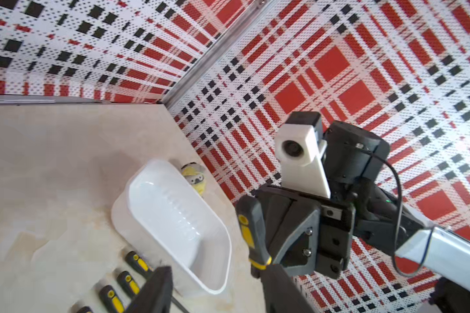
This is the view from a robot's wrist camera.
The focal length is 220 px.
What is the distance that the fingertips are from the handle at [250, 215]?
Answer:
My estimate: 5.5 cm.
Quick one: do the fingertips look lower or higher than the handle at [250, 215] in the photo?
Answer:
The fingertips are lower in the photo.
